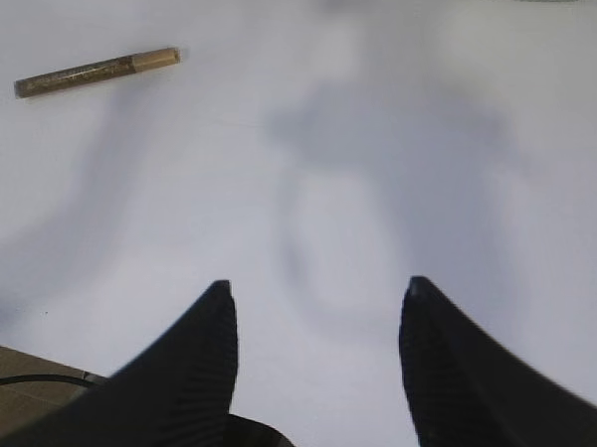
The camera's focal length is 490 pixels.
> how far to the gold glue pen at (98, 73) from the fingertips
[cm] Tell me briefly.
About 32.3 cm.
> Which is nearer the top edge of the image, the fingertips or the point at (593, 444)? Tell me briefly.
The fingertips are closer to the top edge than the point at (593, 444).
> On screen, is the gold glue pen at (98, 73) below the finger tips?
No.
